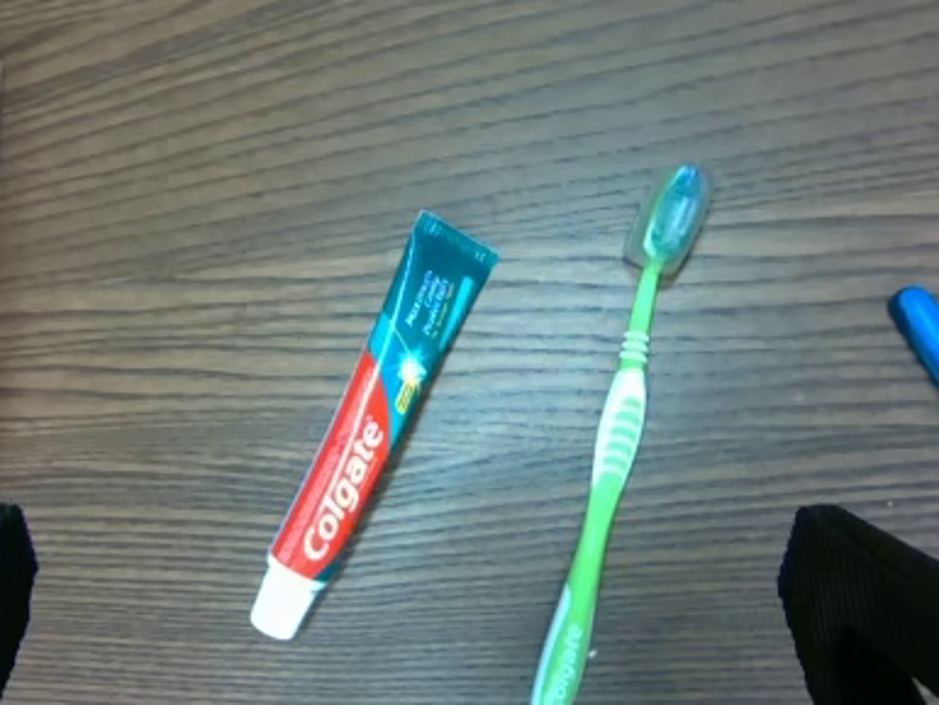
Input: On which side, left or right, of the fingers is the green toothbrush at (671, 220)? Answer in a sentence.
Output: The green toothbrush at (671, 220) lies to the gripper's right.
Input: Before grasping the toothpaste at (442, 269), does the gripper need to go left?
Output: no
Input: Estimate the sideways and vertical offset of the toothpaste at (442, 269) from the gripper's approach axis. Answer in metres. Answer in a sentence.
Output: The sideways and vertical offset from the gripper's axis to the toothpaste at (442, 269) is 0.015 metres to the right and 0.042 metres down.
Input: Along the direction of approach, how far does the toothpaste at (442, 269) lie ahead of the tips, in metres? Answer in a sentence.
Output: In the pointing direction, the distance still to close between the jaws and the toothpaste at (442, 269) is 0.171 metres.
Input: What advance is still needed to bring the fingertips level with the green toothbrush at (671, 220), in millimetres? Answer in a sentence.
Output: The green toothbrush at (671, 220) lies ahead of the gripper tips, along the gripper axis, by 160 millimetres.
